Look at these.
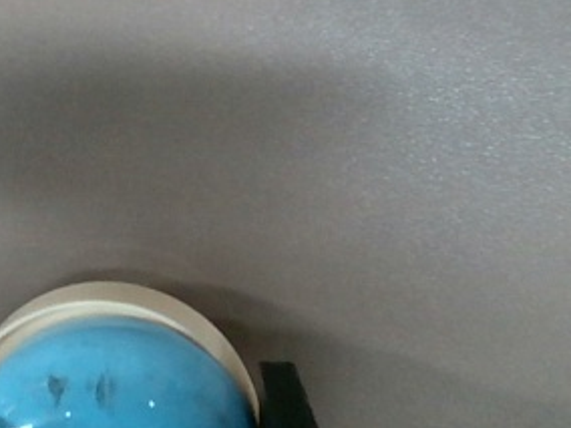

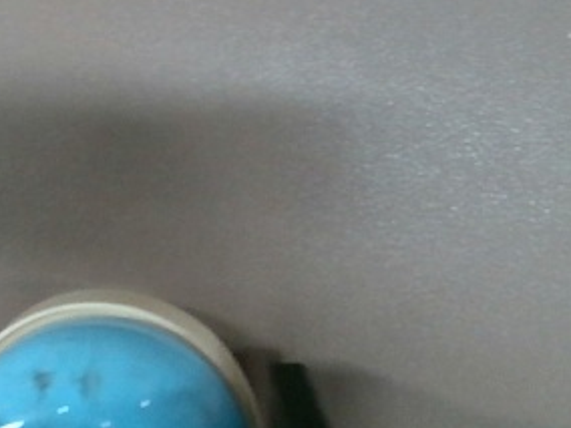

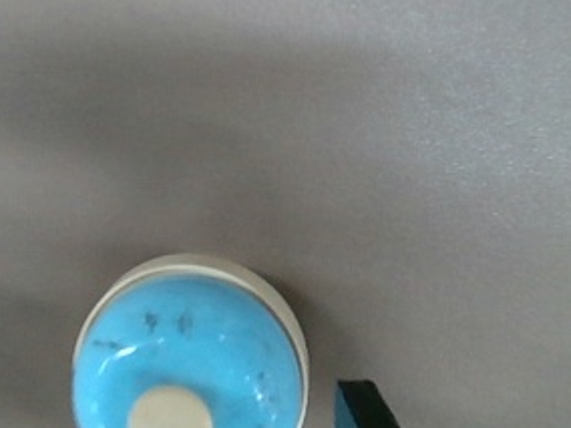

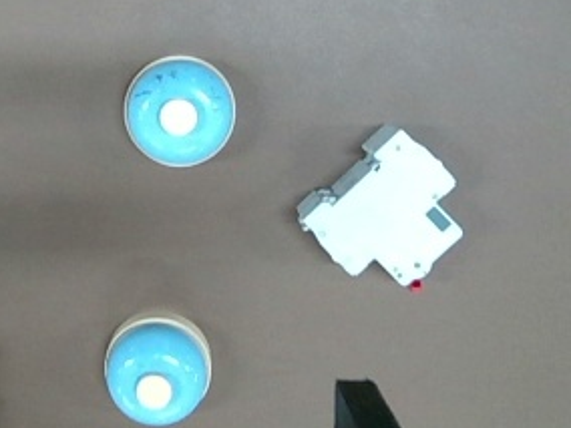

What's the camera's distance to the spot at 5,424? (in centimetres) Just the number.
48.1
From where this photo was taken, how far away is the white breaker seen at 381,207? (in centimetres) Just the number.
43.7
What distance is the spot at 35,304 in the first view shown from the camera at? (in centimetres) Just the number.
15.2
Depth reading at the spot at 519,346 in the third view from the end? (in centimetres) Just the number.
16.6
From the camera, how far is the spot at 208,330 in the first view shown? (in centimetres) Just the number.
15.5
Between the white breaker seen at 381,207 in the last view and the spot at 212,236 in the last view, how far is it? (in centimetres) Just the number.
10.1
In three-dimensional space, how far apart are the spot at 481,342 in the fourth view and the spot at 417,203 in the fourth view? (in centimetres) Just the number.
10.9
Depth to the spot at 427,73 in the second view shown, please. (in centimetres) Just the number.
16.1
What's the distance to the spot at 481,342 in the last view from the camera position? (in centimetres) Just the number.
49.8
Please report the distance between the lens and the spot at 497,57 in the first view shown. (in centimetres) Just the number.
17.4
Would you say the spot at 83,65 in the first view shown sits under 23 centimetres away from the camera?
Yes.
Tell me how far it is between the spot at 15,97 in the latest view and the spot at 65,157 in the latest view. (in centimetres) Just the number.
4.7
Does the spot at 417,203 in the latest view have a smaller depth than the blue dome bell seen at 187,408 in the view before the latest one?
No.
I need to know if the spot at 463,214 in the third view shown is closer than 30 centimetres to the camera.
Yes.
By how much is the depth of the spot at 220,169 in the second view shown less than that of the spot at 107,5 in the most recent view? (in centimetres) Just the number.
27.1
